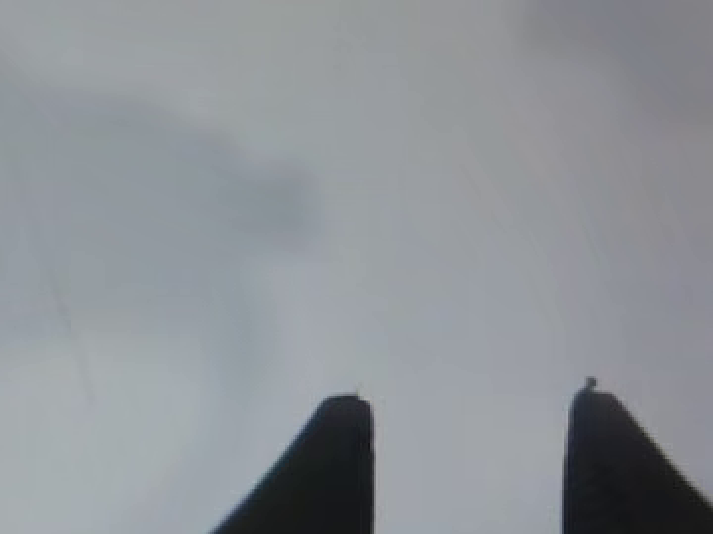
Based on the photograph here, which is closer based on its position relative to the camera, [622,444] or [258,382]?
[622,444]

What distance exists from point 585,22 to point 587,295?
0.083 meters

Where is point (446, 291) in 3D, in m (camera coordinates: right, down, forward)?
(0.027, 0.007, 0.291)

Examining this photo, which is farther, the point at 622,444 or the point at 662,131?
the point at 662,131

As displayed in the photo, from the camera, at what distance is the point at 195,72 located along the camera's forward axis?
0.287 metres

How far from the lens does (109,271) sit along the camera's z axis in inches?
11.39

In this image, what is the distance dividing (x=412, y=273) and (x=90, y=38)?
11.5 cm

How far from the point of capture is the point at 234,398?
29.1 centimetres

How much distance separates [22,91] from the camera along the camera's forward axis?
0.287m

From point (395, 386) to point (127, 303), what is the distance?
3.18 inches

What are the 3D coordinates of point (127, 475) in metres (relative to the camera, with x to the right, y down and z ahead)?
(-0.064, 0.059, 0.291)

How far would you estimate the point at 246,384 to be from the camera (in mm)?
291

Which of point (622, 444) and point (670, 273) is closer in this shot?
point (622, 444)

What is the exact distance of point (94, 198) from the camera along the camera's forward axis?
0.946 feet

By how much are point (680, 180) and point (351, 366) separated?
0.376 feet

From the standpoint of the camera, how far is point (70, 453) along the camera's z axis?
291mm

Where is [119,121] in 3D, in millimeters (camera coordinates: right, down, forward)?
(-68, -42, 288)

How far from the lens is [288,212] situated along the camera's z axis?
0.949 ft

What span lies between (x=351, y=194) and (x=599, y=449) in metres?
0.195

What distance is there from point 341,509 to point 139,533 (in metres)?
0.213

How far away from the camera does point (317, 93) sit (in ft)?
0.945
